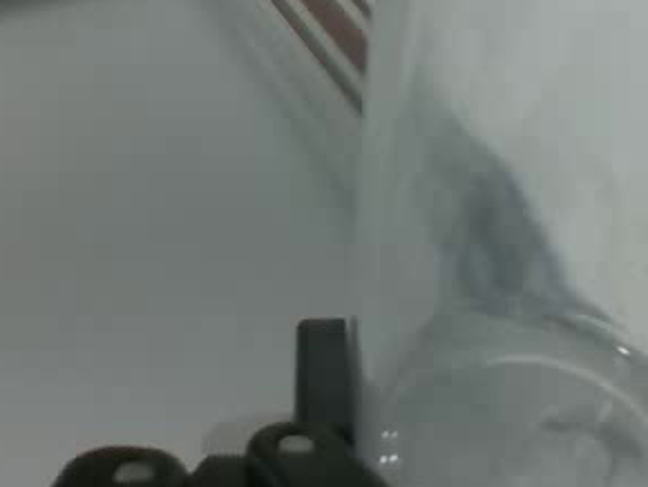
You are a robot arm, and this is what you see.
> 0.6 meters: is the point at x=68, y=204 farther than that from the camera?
yes
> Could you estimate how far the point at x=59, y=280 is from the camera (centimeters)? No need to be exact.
I'd estimate 79 centimeters.
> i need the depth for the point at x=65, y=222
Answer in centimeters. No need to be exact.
Estimated at 82 centimeters.
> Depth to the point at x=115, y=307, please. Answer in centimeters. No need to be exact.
77 centimeters.
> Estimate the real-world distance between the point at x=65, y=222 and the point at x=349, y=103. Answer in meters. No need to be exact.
Somewhere around 0.19 meters.
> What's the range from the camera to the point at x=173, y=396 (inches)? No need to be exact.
It's about 29 inches away.
